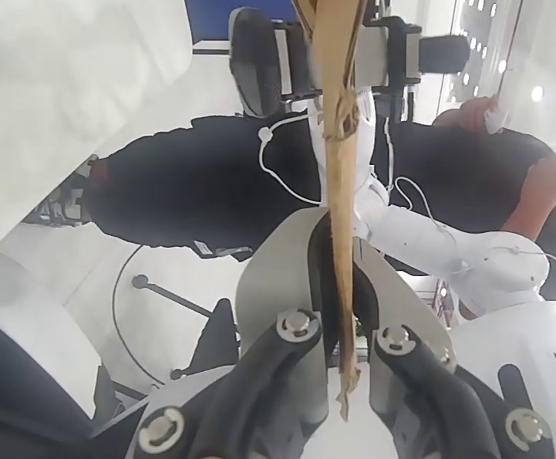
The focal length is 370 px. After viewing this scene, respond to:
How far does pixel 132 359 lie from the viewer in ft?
5.596

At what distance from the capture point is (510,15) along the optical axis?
590.1 centimetres

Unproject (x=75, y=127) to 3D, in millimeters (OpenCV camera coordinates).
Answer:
(-186, -94, 378)

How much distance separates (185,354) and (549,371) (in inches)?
82.48

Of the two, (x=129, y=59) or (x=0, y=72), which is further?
(x=129, y=59)

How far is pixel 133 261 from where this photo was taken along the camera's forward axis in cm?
174.8

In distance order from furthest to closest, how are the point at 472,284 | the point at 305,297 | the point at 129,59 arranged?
the point at 472,284, the point at 129,59, the point at 305,297

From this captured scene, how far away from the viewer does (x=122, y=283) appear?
5.476 feet

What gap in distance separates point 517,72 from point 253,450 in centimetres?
777.7

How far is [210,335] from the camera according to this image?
4.955ft

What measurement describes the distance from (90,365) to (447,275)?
797 mm

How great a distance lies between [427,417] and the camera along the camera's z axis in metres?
0.069

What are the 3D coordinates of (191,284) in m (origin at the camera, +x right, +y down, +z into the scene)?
(-0.502, 0.325, 2.291)

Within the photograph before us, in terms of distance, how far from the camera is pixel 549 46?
523.0 cm

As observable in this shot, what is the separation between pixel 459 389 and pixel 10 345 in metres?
0.819

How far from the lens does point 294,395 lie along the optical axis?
8.0 cm

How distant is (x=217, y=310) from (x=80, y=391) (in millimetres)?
785

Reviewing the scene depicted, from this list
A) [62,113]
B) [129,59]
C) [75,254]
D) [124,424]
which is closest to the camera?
[62,113]

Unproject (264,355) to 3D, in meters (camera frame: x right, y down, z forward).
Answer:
(-0.003, 0.027, 0.081)

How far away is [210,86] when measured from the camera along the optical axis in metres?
2.554

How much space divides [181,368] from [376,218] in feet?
6.067

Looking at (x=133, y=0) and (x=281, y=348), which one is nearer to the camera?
(x=281, y=348)

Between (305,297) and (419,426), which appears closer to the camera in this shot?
(419,426)
